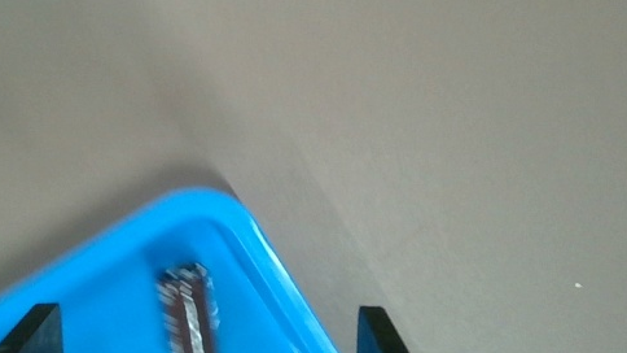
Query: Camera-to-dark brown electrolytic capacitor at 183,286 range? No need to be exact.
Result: It's about 28cm away.
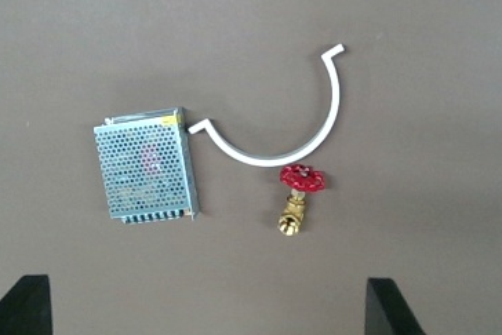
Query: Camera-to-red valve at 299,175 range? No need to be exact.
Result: It's about 60cm away.
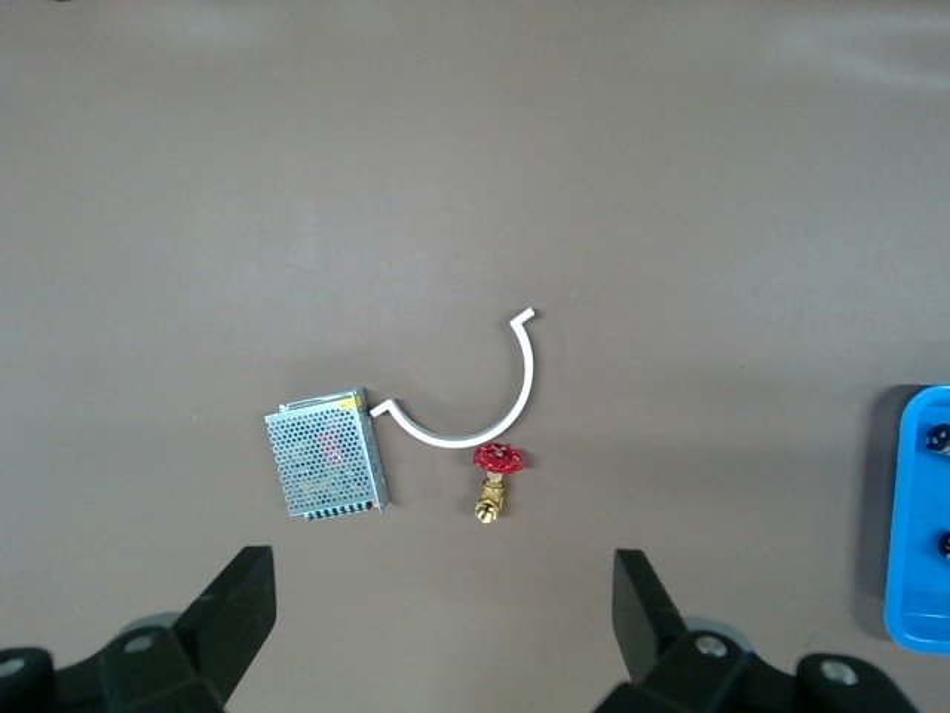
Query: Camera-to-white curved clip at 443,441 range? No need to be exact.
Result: It's about 60cm away.
